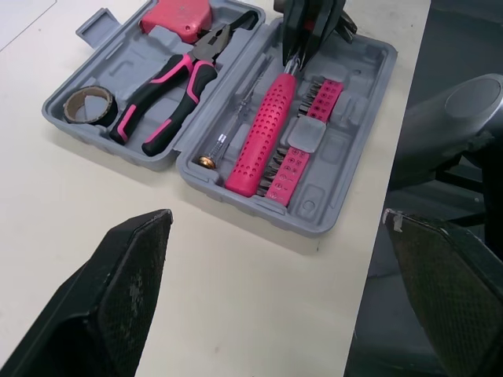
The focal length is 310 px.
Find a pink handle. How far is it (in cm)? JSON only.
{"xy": [244, 181], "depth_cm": 21.3}
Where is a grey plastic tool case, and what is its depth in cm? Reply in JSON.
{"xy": [128, 56], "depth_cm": 28.2}
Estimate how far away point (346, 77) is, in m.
0.262
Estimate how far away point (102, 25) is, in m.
0.277
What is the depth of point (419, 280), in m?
0.083
